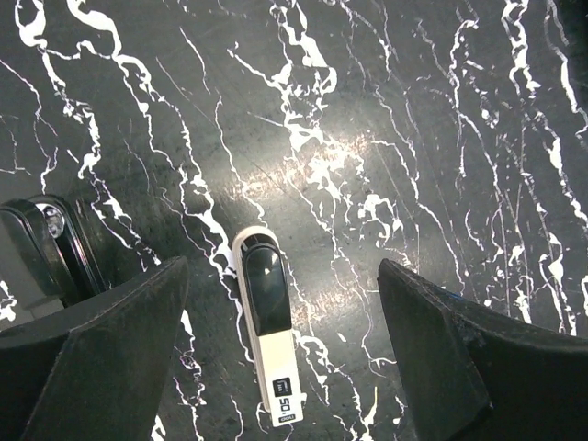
Of the spot at (528, 26) and the spot at (73, 141), the lower depth value goes to the spot at (73, 141).
The range from the camera to the spot at (140, 158) is 275mm.
The 3D distance between the spot at (73, 141) and the spot at (69, 202) comes to 46mm.
Out of the spot at (580, 167) and the spot at (274, 131), closest to the camera is the spot at (274, 131).
